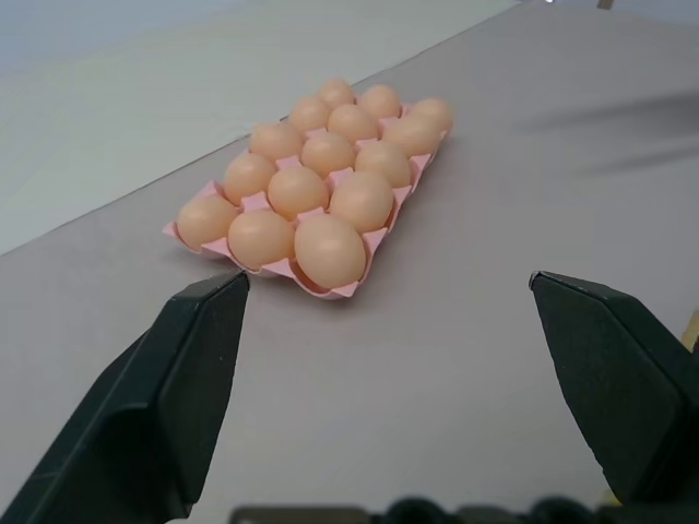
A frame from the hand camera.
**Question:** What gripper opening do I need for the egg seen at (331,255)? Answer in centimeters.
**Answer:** approx. 3.9 centimeters

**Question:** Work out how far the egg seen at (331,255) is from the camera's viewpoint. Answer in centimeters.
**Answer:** approx. 23.6 centimeters

